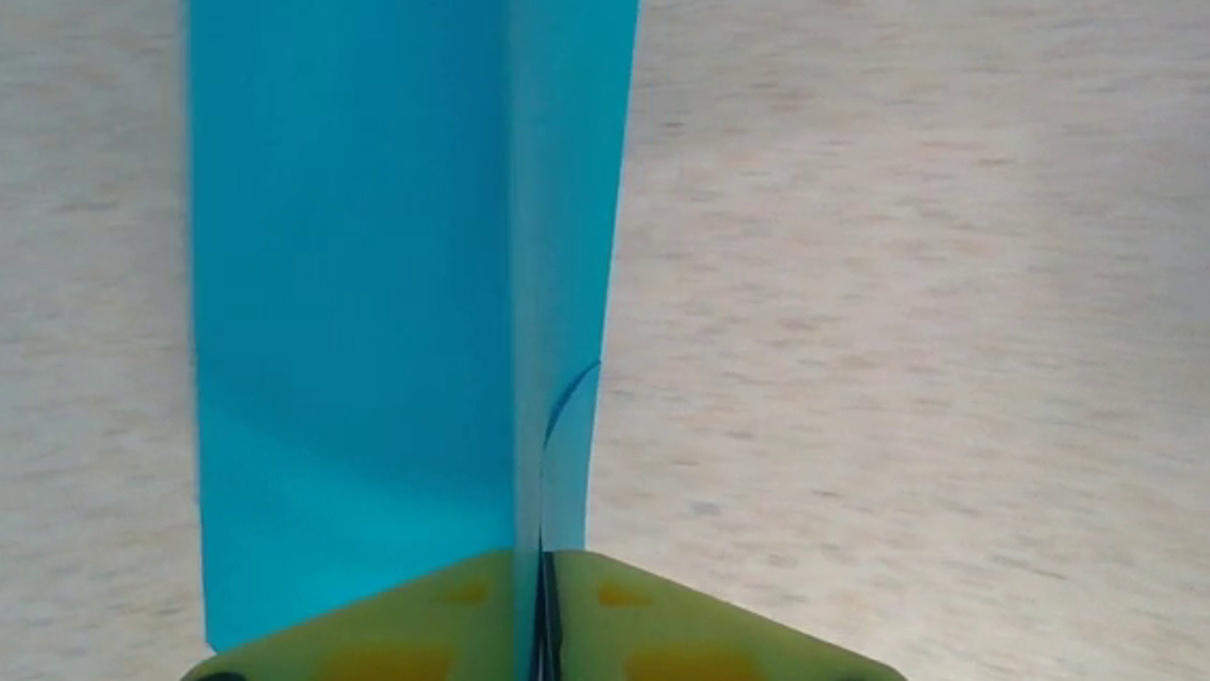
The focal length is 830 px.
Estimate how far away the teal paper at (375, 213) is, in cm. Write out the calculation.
Physical size ≈ 14.6 cm
Edges: (194, 213), (612, 213)
Size in the image = 612 - 194 = 418 px
Distance = focal length · physical size / size in the image = 830 · 14.6 / 418 = 29.0 cm
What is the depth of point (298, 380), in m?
0.283
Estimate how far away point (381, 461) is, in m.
0.280
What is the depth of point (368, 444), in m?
0.281
